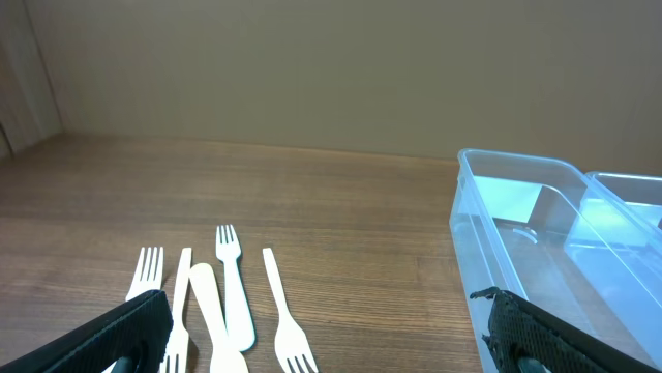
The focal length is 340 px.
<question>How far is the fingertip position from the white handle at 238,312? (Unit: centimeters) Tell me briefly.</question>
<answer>22.6 centimetres.</answer>
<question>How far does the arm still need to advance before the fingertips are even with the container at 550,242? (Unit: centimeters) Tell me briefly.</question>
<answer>That'd be 27.1 centimetres.</answer>
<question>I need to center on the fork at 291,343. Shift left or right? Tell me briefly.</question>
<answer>The answer is left.</answer>
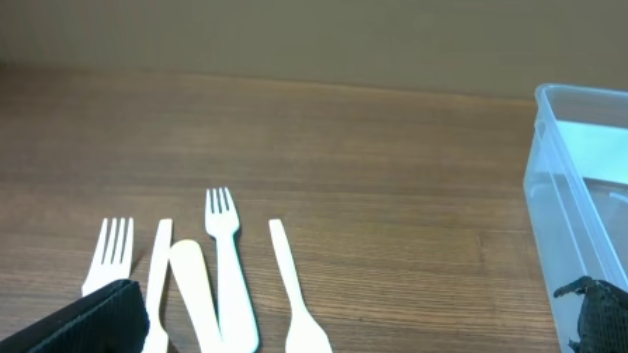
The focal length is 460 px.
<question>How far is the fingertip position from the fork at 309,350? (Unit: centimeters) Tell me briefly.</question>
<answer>19.9 centimetres.</answer>
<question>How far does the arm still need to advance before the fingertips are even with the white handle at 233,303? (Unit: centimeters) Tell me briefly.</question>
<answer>That'd be 14.6 centimetres.</answer>
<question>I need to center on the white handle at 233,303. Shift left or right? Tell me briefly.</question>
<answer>The answer is left.</answer>
